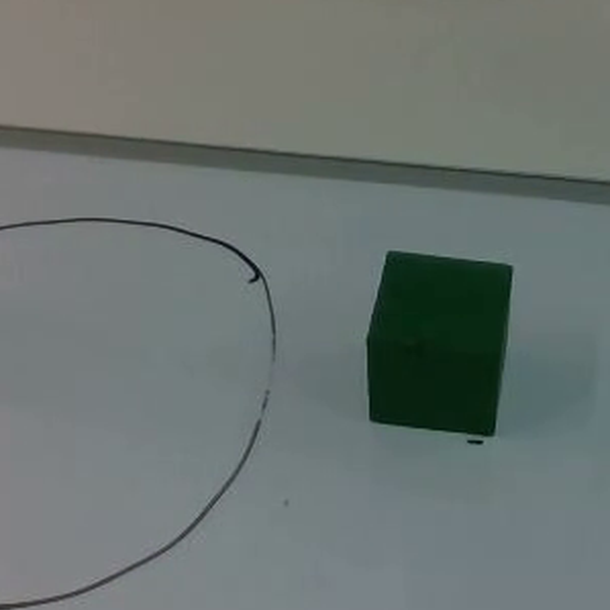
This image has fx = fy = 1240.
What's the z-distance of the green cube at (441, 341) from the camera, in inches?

Estimated at 17.6 in.

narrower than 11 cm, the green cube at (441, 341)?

yes

